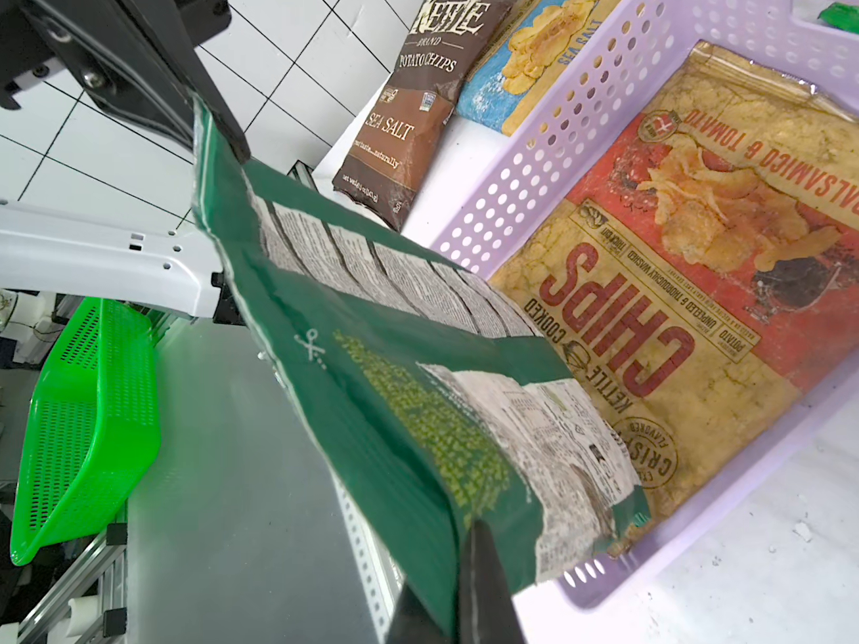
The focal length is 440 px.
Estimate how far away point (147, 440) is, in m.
0.647
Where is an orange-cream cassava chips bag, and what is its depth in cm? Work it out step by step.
Position in the image: (757, 226)
Edge pixels: (634, 119), (844, 356)
Size in pixels = √((844 − 634)² + (356 − 119)²) = 317 px
Physical size ≈ 21.0 cm
Depth = focal length × physical size ÷ size in pixels = 440 × 21.0 ÷ 317 = 29.1 cm
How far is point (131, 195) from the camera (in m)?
0.627
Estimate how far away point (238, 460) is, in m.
0.550
